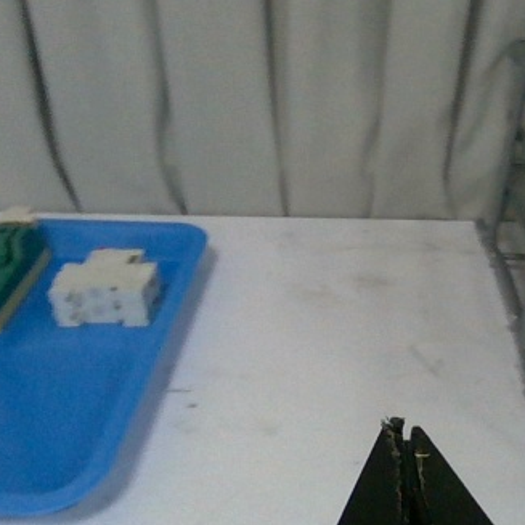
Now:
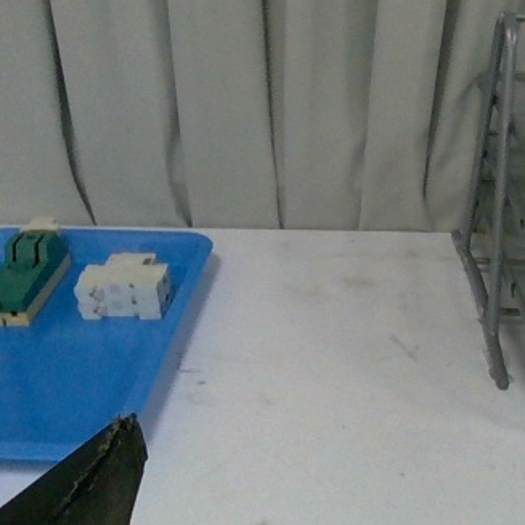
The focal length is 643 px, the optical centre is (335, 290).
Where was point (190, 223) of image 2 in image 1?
[183, 210]
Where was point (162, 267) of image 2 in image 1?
[150, 266]
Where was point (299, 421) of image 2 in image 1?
[304, 455]
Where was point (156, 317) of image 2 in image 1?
[143, 323]
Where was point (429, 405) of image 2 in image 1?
[456, 435]
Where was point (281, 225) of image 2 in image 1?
[285, 212]
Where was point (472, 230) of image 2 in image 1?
[500, 220]
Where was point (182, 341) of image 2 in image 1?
[171, 353]
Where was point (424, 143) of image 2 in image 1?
[447, 123]
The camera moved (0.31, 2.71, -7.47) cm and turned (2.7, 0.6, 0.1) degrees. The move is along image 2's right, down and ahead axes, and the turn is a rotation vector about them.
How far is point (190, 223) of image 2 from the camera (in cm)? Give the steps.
Same point in image 1: (183, 210)
Lens distortion: small
Without the rotation = (183, 210) rotated by (-2.7, -0.6, -0.1) degrees = (176, 241)
Shift in y = 241 − 223 = 18 px
Pixels from centre = 241 − 290 = -49 px
Depth = (focal length × move down − pixels from centre × move ahead) ÷ shift = (643 × 2.71 − (-49) × (-7.47)) ÷ 18 = (1742.53 − 366.03) ÷ 18 = 1376.5 ÷ 18 = 76.5 cm
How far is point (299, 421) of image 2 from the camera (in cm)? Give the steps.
Same point in image 1: (304, 455)
Lens distortion: small
Without the rotation = (304, 455) rotated by (-2.7, -0.6, -0.1) degrees = (297, 488)
Shift in y = 488 − 421 = 67 px
Pixels from centre = 488 − 290 = 198 px
Depth = (focal length × move down − pixels from centre × move ahead) ÷ shift = (643 × 2.71 − 198 × (-7.47)) ÷ 67 = (1742.53 − (-1479.06)) ÷ 67 = 3221.59 ÷ 67 = 48.1 cm
